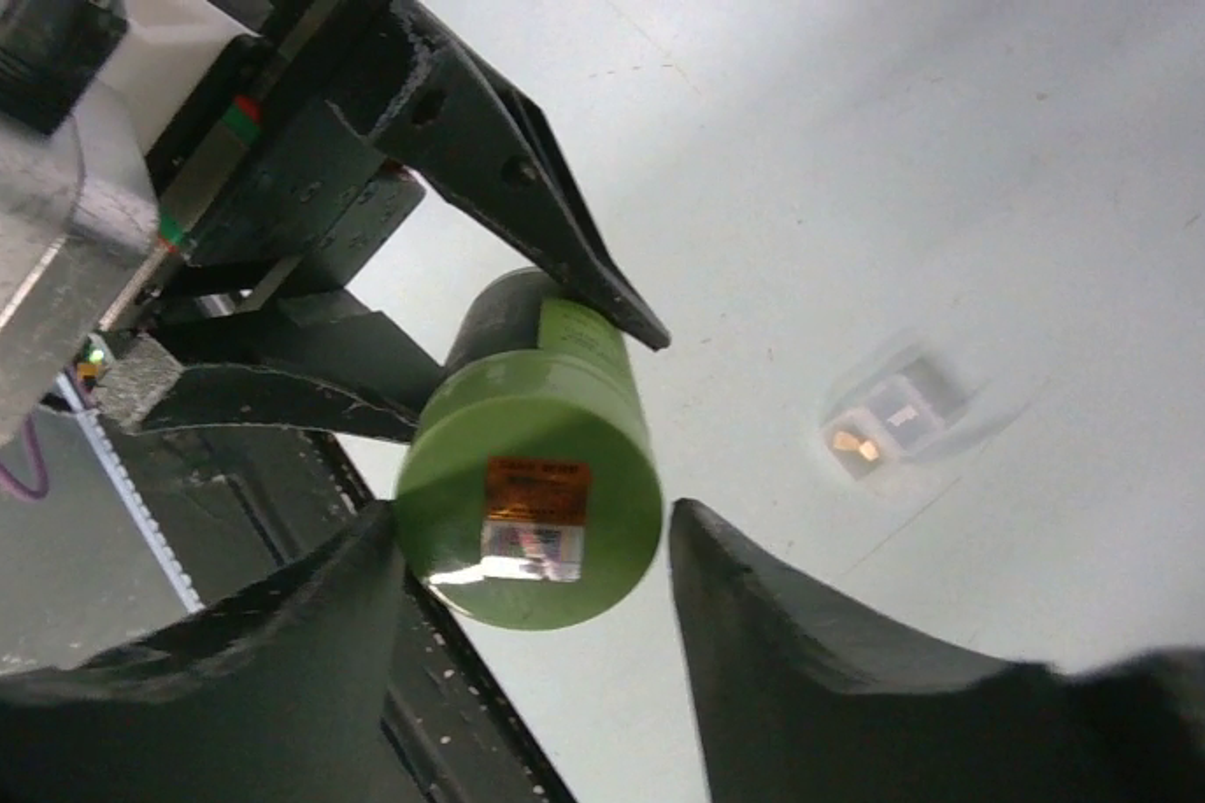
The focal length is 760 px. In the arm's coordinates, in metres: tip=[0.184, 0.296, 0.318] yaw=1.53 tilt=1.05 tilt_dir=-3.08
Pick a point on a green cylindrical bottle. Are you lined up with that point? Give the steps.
Green cylindrical bottle: at (530, 495)
Spot straight below the gripper: (536, 510)
Gap right in the image ≈ 0.002 m
Gap up in the image ≈ 0.002 m
Image right, in the arm's axes = (cos(yaw), sin(yaw)) = (cos(1.53), sin(1.53)) = (0.041, 0.999)
Image up, in the arm's axes = (-sin(yaw), cos(yaw)) = (-0.999, 0.041)
Move = gap right * image right + gap up * image up = 0.002 * (0.041, 0.999) + 0.002 * (-0.999, 0.041) = (-0.002, 0.002) m
Target = tip + move = (0.184, 0.296) + (-0.002, 0.002) = (0.182, 0.298) m
Length of the move = sqrt((-0.002)^2 + 0.002^2) = 0.003 m
Lined up (within 0.02 m)? 0.003 < 0.02, so yes
